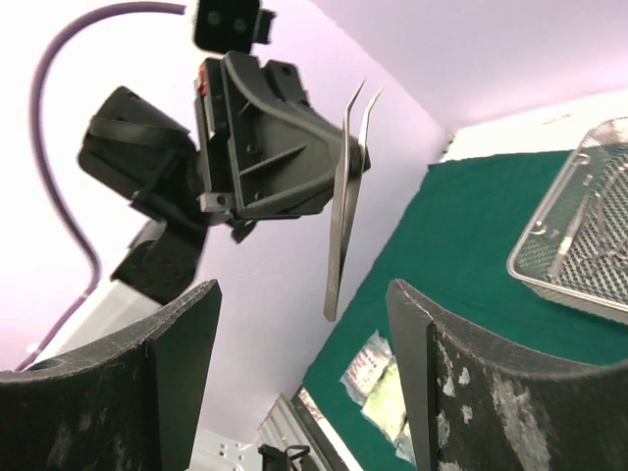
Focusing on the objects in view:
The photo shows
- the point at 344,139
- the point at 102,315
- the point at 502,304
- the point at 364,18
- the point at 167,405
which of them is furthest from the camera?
the point at 364,18

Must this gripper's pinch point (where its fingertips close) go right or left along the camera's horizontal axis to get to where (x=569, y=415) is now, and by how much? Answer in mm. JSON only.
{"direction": "right", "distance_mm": 36}

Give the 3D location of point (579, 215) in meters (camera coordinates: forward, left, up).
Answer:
(0.505, -0.348, 0.030)

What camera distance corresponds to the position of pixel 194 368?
11.6 centimetres

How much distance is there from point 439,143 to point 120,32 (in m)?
0.718

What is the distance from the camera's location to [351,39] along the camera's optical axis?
84.3 centimetres

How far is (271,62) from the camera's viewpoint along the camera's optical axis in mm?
242

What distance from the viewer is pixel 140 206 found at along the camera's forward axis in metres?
0.299

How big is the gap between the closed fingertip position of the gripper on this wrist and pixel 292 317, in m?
0.727

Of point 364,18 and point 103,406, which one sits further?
point 364,18

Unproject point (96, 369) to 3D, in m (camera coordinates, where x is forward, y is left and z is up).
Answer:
(0.069, 0.040, -0.024)

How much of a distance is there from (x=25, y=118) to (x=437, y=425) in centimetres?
78.3

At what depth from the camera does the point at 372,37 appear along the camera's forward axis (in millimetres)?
807

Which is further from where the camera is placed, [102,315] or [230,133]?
[102,315]

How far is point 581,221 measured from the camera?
1.651 ft

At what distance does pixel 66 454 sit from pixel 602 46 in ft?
2.398

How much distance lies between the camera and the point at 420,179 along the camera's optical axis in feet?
3.080

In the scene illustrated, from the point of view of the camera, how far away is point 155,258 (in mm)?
316

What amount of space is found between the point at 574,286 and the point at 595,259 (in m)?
0.041

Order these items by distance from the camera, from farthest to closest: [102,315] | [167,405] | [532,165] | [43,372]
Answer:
1. [532,165]
2. [102,315]
3. [167,405]
4. [43,372]

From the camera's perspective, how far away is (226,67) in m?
0.225

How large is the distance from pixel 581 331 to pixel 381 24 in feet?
2.123

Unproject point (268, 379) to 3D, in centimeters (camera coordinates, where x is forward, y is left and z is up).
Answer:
(85.5, 10.8, -31.4)

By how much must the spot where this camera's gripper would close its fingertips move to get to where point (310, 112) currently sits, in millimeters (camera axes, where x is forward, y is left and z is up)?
(65, -2, 90)

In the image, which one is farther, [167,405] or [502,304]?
[502,304]

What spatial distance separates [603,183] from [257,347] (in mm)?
686

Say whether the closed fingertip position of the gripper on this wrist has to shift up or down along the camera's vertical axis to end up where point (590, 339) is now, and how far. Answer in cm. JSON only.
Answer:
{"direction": "down", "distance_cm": 9.3}
